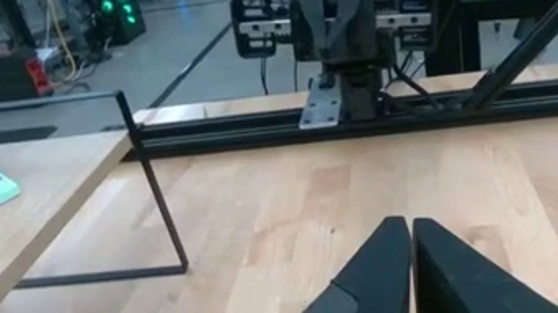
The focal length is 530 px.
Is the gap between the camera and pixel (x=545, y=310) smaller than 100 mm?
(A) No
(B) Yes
B
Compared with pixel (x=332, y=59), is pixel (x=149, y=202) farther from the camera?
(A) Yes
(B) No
A
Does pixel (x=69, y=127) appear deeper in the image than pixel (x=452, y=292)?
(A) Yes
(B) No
A
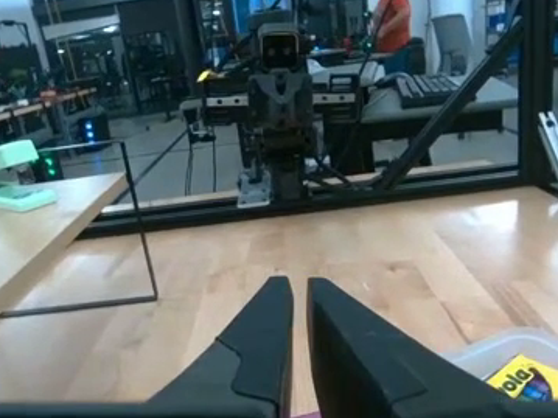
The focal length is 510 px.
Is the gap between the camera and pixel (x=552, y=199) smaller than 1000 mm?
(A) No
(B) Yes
B
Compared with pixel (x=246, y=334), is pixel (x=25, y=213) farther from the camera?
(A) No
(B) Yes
B
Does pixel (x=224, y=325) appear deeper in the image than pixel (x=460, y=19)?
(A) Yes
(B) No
B
